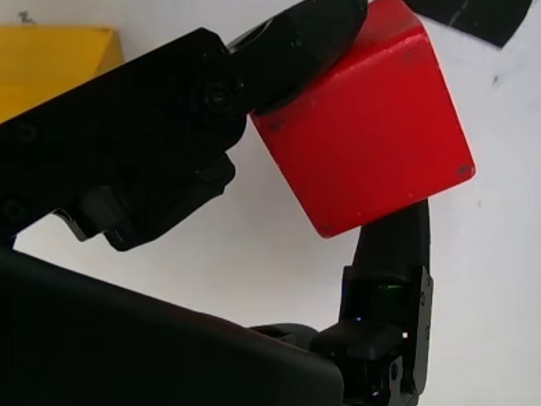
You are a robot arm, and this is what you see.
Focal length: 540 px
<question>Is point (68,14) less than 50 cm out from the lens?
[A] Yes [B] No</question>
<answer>[A]</answer>
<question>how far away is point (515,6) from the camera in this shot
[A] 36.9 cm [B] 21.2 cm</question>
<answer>[B]</answer>
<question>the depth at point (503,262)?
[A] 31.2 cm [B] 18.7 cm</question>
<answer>[A]</answer>
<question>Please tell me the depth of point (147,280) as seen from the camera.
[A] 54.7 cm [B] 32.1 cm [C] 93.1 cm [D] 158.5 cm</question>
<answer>[B]</answer>
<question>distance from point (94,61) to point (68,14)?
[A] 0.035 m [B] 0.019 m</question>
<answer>[A]</answer>
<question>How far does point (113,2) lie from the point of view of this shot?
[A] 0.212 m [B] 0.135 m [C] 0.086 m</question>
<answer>[A]</answer>
